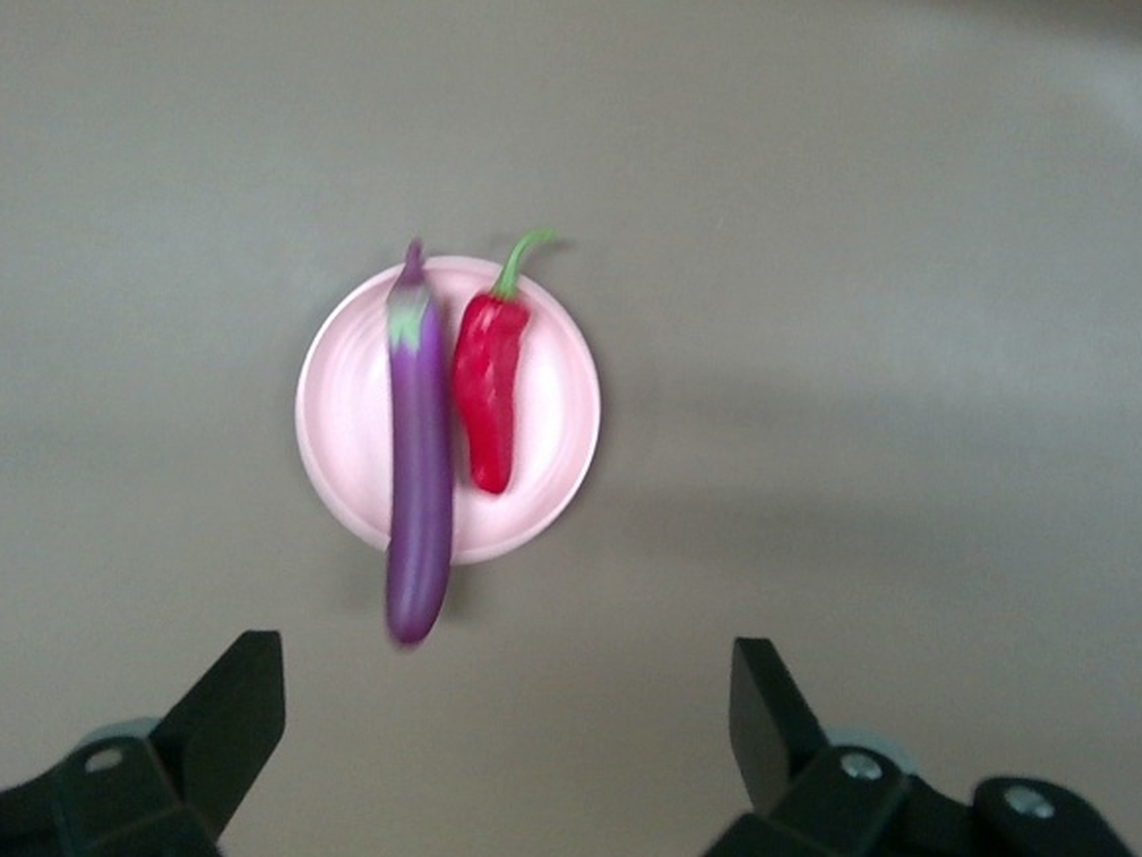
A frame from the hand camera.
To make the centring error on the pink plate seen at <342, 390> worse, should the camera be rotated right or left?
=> right
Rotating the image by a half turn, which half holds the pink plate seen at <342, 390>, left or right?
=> right
